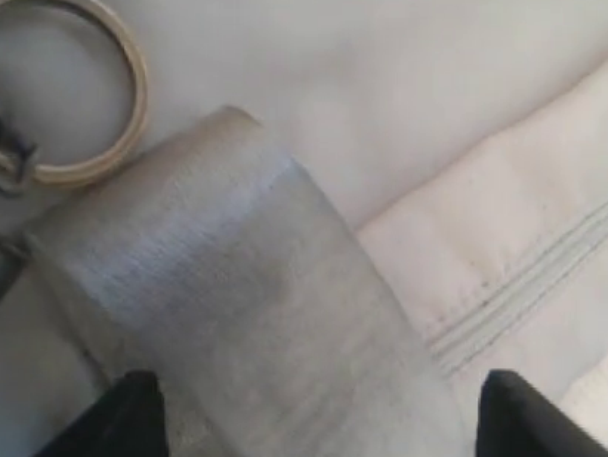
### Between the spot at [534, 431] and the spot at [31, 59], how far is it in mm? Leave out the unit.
98

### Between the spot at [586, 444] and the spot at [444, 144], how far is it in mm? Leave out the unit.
95

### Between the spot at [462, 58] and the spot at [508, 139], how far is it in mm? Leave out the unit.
23

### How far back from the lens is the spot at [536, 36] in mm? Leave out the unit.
186

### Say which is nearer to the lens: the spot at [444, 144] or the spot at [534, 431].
spot at [534, 431]

